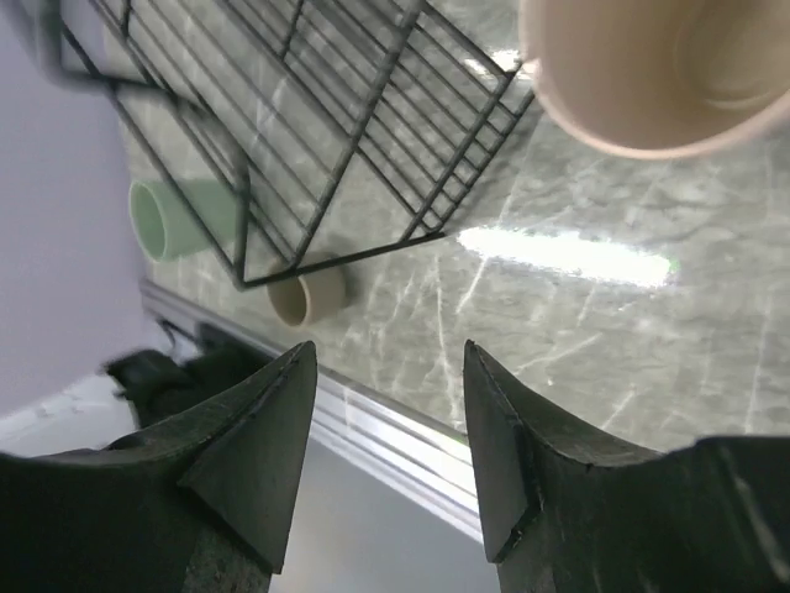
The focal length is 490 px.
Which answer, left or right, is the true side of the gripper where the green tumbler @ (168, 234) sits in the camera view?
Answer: left
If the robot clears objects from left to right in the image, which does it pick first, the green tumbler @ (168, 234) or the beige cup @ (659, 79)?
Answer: the green tumbler
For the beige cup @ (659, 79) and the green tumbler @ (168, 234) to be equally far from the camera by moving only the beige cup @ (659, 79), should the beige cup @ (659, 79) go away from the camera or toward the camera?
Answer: away from the camera
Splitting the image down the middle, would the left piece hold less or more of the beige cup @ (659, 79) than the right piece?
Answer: less
